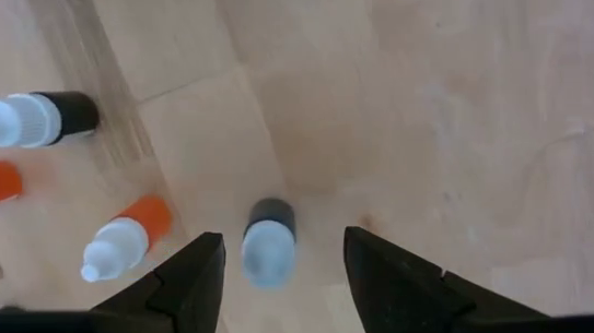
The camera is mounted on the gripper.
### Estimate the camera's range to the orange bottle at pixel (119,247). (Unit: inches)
4.5

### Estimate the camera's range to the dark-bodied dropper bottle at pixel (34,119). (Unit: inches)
4.3

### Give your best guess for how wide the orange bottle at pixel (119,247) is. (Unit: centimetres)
1.7

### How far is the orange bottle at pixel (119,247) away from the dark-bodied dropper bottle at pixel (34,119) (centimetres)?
4.8

